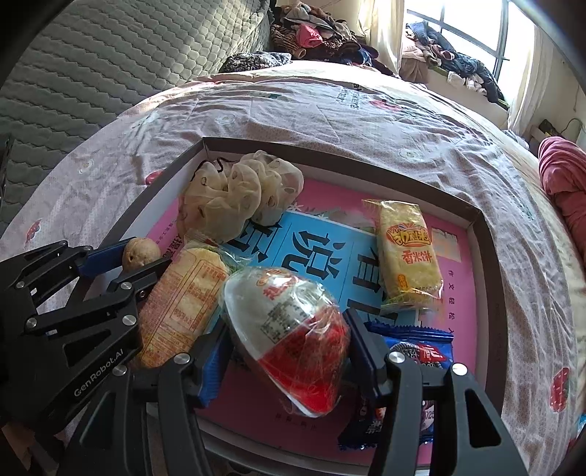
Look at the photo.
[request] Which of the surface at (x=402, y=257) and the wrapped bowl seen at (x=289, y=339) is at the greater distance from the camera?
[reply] surface at (x=402, y=257)
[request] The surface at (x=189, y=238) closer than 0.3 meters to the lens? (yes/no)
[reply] Yes
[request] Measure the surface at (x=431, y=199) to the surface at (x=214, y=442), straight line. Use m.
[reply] 0.254
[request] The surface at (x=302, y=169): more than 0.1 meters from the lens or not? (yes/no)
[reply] Yes
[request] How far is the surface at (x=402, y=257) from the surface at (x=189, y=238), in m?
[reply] 0.149
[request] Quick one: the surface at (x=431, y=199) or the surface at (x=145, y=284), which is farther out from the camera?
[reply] surface at (x=431, y=199)
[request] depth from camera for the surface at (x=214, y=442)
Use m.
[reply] 0.088
